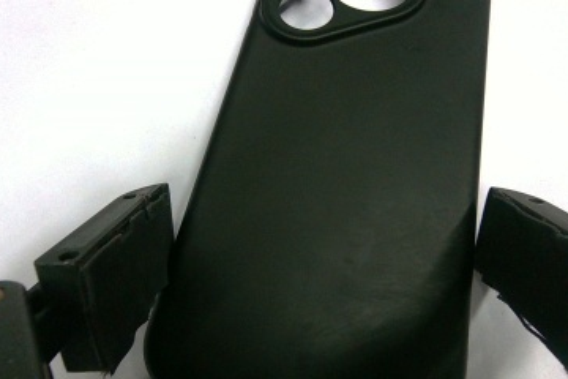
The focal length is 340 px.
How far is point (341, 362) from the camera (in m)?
0.078
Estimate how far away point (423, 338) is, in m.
0.078
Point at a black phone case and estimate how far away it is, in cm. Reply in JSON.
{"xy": [317, 291], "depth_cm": 8.2}
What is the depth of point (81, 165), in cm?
10.6
